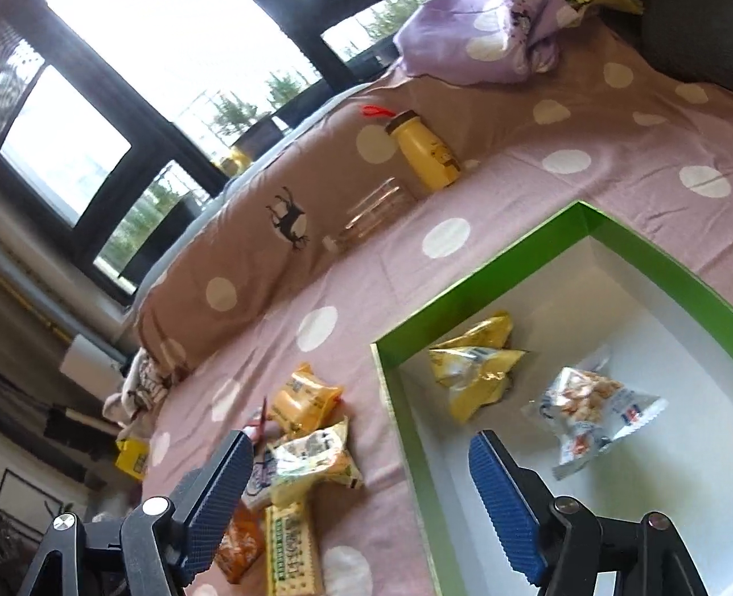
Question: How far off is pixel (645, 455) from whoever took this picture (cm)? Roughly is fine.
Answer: 15 cm

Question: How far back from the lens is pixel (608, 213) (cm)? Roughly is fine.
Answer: 30 cm

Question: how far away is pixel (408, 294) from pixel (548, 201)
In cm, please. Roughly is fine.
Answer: 20 cm

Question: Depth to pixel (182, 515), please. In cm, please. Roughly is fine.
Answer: 6 cm

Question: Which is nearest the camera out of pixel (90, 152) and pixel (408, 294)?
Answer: pixel (408, 294)

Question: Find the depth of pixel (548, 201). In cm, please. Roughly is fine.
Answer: 36 cm

